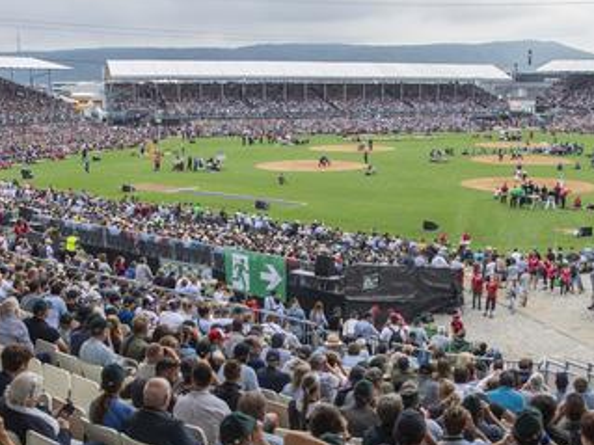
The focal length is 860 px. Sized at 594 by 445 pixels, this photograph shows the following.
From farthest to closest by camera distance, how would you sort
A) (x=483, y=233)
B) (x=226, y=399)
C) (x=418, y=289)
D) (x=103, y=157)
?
(x=103, y=157) → (x=483, y=233) → (x=418, y=289) → (x=226, y=399)

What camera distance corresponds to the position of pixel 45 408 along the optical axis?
8.11 m

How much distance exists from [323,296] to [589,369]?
35.1 ft

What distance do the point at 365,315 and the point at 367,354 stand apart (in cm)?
755

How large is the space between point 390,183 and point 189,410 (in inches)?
1688

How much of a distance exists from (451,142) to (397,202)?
35.0 m

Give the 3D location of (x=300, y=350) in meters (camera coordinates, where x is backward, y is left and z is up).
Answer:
(-13.72, -0.06, -2.05)

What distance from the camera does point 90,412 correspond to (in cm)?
775

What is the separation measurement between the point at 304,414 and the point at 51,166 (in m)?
53.6

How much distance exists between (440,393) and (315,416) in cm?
338

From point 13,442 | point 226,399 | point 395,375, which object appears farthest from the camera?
point 395,375

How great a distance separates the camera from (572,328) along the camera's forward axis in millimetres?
23921

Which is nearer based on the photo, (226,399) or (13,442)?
(13,442)

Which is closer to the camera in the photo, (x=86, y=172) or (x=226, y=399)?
(x=226, y=399)

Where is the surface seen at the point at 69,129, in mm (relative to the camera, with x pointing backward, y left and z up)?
(-77678, 20045, 8220)

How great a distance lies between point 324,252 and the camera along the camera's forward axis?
88.1 feet

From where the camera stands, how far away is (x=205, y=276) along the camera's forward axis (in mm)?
24866

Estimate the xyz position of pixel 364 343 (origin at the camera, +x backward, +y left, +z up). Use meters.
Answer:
(-15.04, -1.18, -2.13)

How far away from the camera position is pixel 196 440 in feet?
23.4

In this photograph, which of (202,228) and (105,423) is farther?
(202,228)

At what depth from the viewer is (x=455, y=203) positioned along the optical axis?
4282 cm

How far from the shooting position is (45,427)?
6.94 meters

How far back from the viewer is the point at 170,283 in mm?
22790
